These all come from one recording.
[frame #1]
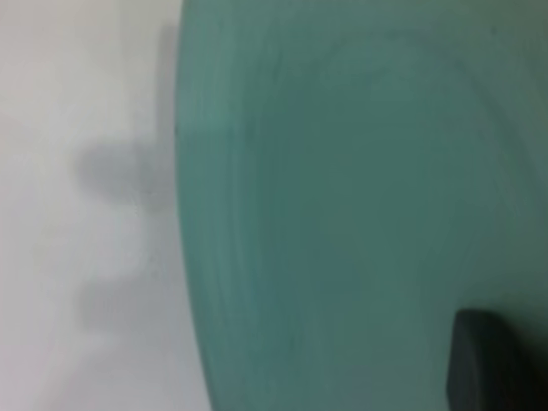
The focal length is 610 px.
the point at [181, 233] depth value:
327 millimetres.
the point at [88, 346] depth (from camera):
319 millimetres.
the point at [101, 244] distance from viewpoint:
317 millimetres.
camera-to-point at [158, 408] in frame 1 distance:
334 millimetres.
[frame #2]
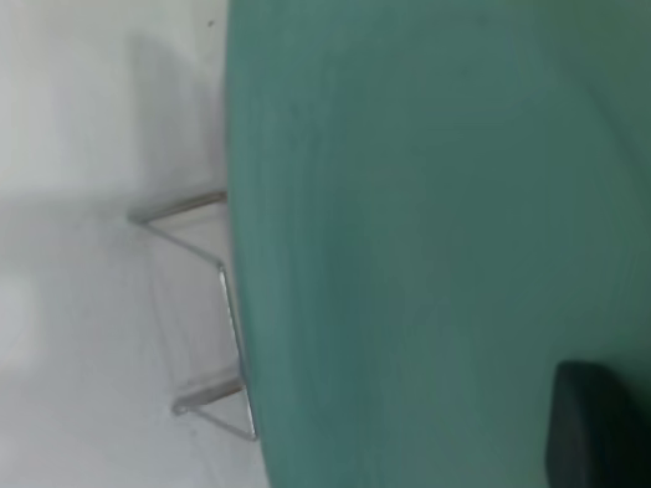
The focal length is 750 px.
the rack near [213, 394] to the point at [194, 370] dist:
15 millimetres.
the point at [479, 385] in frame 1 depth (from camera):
97 millimetres.
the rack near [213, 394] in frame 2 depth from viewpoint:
340 millimetres.
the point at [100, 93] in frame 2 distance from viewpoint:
316 millimetres.
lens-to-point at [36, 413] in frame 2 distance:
308 millimetres.
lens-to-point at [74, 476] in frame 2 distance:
315 millimetres.
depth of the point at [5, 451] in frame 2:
304 millimetres.
